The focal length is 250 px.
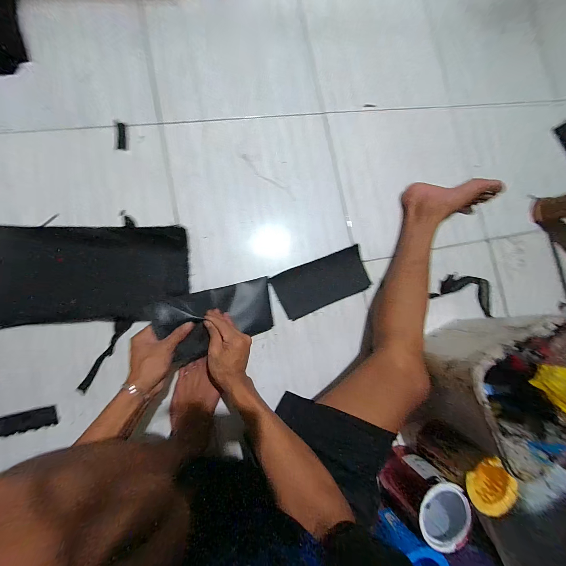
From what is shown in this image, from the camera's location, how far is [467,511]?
1.466 feet

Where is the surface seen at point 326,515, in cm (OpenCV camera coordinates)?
(5.9, 31.3, 33.5)

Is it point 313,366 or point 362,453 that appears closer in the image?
point 362,453

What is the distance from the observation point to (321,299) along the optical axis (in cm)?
59.2

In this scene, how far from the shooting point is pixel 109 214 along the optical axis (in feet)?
1.713

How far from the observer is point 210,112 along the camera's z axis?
1.941 feet

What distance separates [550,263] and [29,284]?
4.181ft

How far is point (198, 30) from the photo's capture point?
0.581 meters

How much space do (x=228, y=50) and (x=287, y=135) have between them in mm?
241

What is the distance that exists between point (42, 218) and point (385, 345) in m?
0.736

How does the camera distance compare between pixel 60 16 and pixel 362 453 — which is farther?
pixel 60 16

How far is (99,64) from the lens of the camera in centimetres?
55.9

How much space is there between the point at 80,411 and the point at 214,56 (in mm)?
819

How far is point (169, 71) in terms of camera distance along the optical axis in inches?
22.54

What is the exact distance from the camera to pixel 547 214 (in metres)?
0.780

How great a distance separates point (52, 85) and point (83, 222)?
1.048 ft

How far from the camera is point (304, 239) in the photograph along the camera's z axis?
0.596 m

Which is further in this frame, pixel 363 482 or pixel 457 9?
pixel 457 9

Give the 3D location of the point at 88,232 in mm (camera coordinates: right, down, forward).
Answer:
(-389, -102, 499)

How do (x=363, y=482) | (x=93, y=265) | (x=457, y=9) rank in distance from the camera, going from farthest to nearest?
(x=457, y=9), (x=93, y=265), (x=363, y=482)

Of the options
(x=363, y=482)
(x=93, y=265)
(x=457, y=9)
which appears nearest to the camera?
(x=363, y=482)

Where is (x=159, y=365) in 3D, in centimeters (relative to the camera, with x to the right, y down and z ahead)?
(-19.4, 13.0, 39.2)

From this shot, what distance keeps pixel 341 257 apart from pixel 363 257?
57 millimetres
